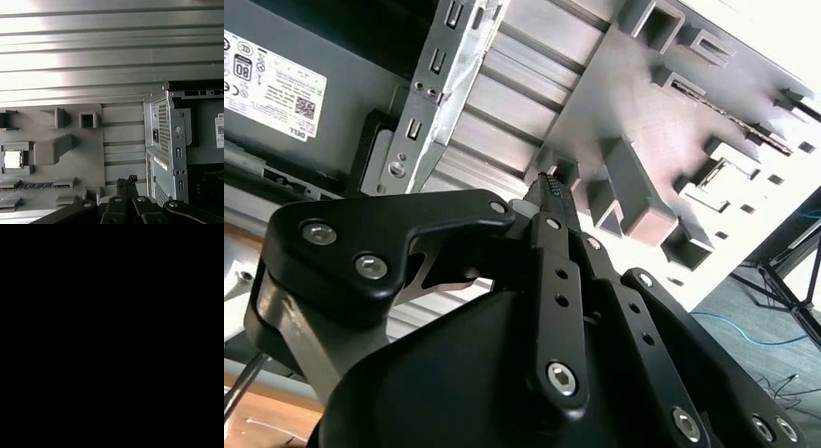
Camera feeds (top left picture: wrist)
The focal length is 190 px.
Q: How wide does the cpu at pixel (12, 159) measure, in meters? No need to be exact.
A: About 0.03m.
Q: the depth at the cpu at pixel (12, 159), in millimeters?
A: About 356mm.
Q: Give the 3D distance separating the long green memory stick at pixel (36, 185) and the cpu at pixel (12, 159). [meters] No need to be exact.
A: About 0.07m.
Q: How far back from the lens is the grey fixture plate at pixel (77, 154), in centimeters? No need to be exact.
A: About 37cm.
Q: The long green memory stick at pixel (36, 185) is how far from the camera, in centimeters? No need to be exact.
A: About 36cm.
